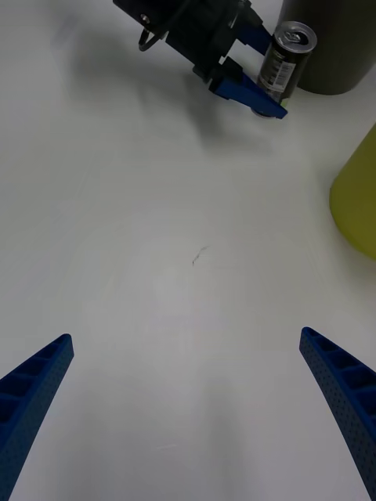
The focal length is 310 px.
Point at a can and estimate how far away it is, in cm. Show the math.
Location: (287, 55)
Edges: (267, 52), (303, 69)
Size in the image = sqrt((303 - 267)^2 + (69 - 52)^2) = 40 px
Real size ≈ 4.8 cm
Distance from the camera = focal length * real size / size in the image = 310 * 4.8 / 40 = 37.2 cm
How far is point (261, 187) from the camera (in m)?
0.383
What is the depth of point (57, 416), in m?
0.261
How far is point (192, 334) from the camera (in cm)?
30.5
